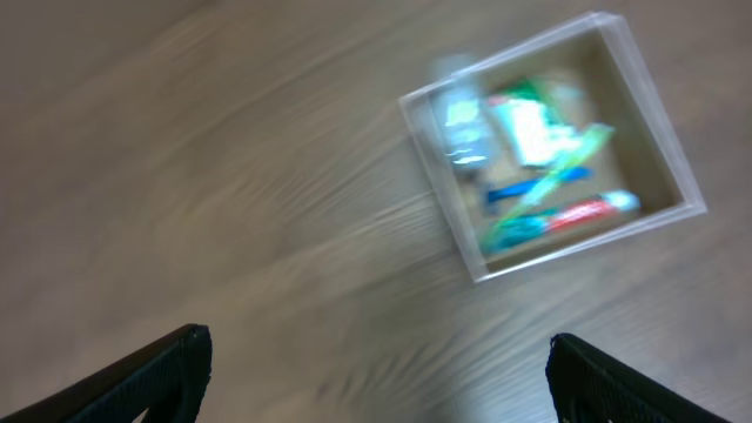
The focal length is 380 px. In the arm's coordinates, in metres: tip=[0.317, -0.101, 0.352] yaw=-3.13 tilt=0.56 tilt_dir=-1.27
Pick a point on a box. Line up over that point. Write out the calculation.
Box: at (583, 53)
Spot straight below the gripper: (430, 266)
Error right in the image ≈ 0.158 m
Error up in the image ≈ 0.218 m
Image right, in the arm's axes = (cos(yaw), sin(yaw)) = (cos(-3.13), sin(-3.13)) = (-1.000, -0.012)
Image up, in the arm's axes = (-sin(yaw), cos(yaw)) = (0.012, -1.000)
Move = error right × image right + error up × image up = 0.158 × (-1.000, -0.012) + 0.218 × (0.012, -1.000) = (-0.155, -0.220) m
Target = tip + move = (0.317, -0.101) + (-0.155, -0.220) = (0.162, -0.321) m
Length of the move = √((-0.155)² + (-0.220)²) = 0.269 m
Lined up to begin with (within 0.02 m)? 0.269 ≥ 0.02, so no
